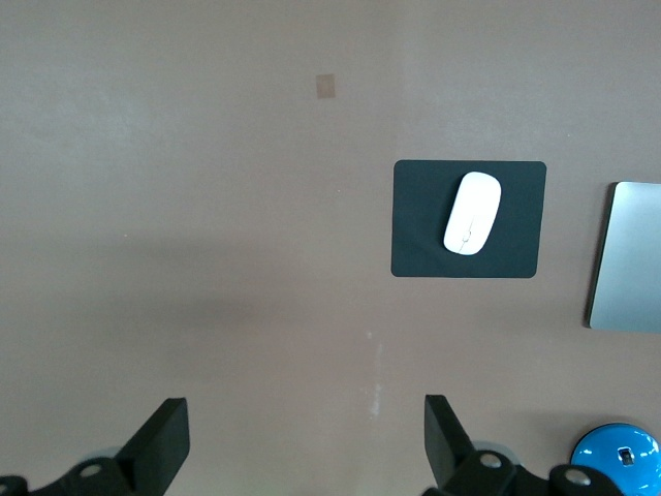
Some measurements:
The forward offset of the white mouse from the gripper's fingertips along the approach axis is 14.7in.
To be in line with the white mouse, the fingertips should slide 7.9in right.
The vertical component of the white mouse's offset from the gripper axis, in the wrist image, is 4.1in up.
